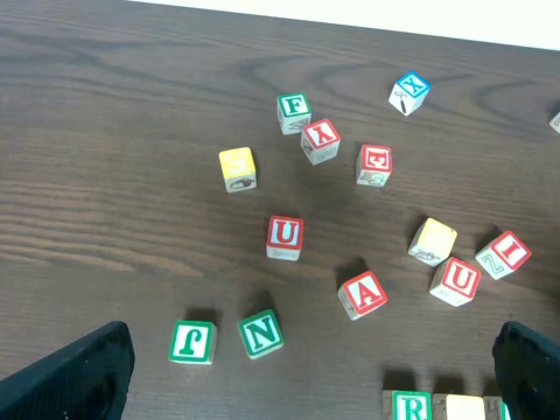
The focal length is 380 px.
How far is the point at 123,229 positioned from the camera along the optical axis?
1.206ft

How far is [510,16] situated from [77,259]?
566 millimetres

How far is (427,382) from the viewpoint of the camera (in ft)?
1.028

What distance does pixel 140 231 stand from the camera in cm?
36.7

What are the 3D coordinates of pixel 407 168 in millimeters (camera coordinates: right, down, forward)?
(139, -45, 403)

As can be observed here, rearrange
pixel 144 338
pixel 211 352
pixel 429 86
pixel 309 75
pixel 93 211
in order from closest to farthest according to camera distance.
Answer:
1. pixel 211 352
2. pixel 144 338
3. pixel 93 211
4. pixel 429 86
5. pixel 309 75

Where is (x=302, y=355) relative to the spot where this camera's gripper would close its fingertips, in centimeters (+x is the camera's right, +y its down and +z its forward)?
(1.3, 9.0, 22.7)

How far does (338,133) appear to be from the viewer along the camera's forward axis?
420 mm

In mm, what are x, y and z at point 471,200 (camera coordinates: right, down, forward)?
(205, -11, 388)

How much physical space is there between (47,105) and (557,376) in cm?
49.1

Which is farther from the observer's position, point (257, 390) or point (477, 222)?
point (477, 222)

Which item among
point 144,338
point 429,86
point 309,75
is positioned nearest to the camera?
point 144,338

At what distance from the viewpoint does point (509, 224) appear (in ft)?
1.237

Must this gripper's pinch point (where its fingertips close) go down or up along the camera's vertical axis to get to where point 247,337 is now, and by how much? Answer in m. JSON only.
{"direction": "down", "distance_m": 0.066}

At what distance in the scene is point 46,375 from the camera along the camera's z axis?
73mm

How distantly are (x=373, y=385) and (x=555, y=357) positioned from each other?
27.5cm

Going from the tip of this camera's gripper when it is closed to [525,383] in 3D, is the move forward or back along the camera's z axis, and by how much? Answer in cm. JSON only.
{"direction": "back", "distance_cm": 2.1}

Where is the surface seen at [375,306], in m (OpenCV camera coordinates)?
(0.080, 0.080, 0.310)

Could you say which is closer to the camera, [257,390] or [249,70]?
[257,390]

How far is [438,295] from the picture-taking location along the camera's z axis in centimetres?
34.1

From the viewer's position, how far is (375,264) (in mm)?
357

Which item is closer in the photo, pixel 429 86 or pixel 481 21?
pixel 429 86

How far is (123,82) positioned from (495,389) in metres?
0.489

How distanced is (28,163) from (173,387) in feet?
0.864

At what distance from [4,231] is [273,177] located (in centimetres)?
25.2

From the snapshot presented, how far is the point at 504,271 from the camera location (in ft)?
1.096

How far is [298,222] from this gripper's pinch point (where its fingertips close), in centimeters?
24.7
